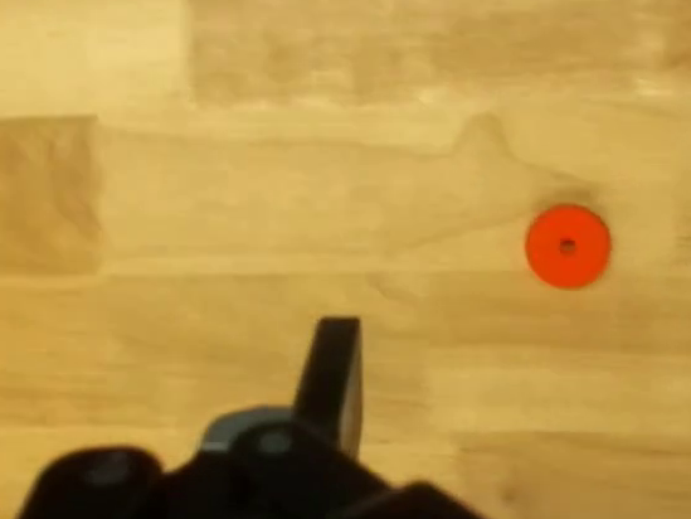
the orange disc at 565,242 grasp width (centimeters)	3.7
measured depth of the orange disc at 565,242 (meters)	0.407
